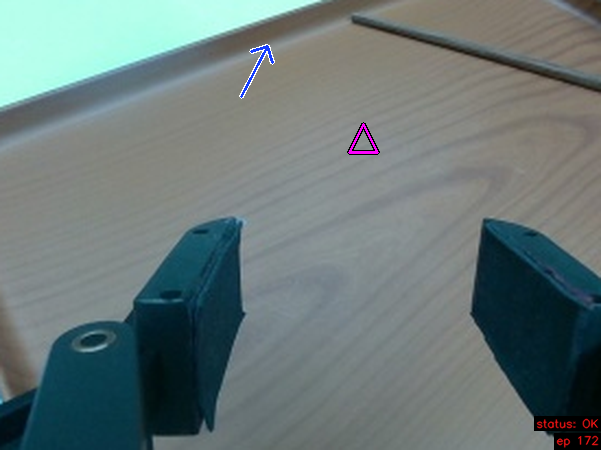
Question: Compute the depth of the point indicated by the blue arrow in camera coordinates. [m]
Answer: 0.264 meters

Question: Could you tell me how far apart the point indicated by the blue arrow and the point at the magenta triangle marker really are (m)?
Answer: 0.082 meters

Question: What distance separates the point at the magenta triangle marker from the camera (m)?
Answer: 0.230 meters

